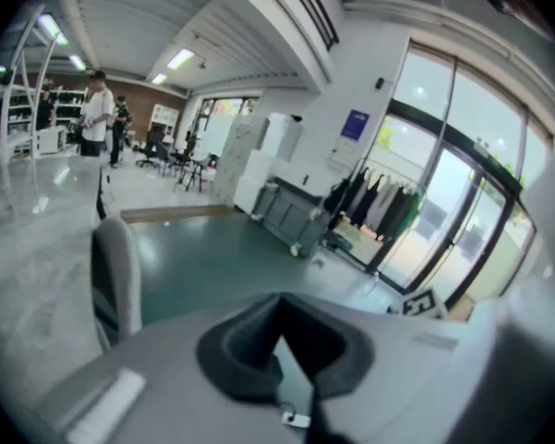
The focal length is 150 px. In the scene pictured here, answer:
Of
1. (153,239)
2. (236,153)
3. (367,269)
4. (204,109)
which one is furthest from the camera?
(204,109)

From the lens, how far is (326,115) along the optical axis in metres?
1.905

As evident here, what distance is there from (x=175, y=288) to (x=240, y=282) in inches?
18.77

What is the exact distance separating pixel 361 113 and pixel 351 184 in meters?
1.072

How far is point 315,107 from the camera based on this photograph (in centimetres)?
197.0

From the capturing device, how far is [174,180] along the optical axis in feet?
9.570

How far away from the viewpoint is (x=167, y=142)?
4179 millimetres

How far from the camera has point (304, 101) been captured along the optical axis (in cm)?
205.5

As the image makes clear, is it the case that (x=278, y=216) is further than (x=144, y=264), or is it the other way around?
(x=278, y=216)

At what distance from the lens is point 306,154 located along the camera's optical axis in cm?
218.5

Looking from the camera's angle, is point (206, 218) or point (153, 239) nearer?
point (153, 239)

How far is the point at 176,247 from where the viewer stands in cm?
111.4

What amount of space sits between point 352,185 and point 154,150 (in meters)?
4.523

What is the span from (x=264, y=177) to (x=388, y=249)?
6.967 ft

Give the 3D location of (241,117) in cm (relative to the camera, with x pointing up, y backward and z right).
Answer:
(187.0, -225.6, -63.5)

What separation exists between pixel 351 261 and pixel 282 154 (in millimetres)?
2057

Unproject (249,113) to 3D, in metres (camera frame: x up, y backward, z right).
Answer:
(2.672, -3.093, -0.683)

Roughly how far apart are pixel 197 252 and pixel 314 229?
132.1cm

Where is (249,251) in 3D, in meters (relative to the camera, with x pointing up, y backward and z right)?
(-0.313, -1.507, -0.291)

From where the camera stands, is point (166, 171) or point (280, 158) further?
point (166, 171)

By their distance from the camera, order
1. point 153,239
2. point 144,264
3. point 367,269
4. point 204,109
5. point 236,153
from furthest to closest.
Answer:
1. point 204,109
2. point 236,153
3. point 367,269
4. point 153,239
5. point 144,264

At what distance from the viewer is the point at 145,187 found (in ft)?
7.021

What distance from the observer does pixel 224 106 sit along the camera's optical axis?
3488 millimetres
